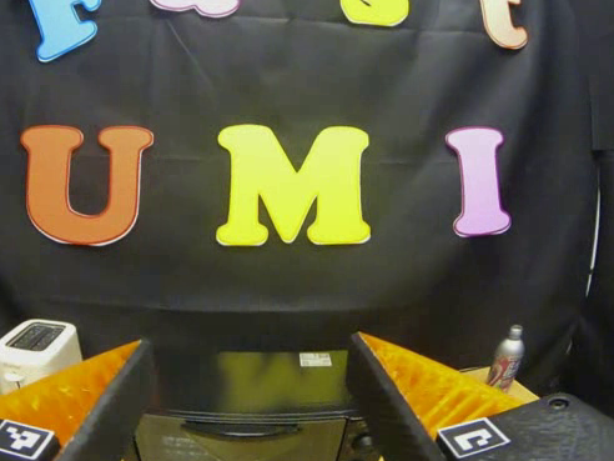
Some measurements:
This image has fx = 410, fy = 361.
What depth does the camera see the spot at <559, 352> at?
[A] 132.5 cm [B] 89.0 cm
Answer: B
What's the depth of the spot at <444, 257> in this frame?
[A] 89.1 cm [B] 130.1 cm
Answer: A
Guess how far the spot at <458, 341> is from the lens.
[A] 166.5 cm [B] 92.4 cm
Answer: B
how far the spot at <41, 420> from the spot at <235, 294>
[A] 125.8 cm [B] 74.0 cm
Answer: B
Give me the range from the camera to the spot at <235, 294>.
[A] 80.8 cm [B] 47.6 cm
Answer: A
Seen from the camera, which is farther off, the spot at <416, 295> or the spot at <41, 420>?
[A] the spot at <416, 295> [B] the spot at <41, 420>
Answer: A
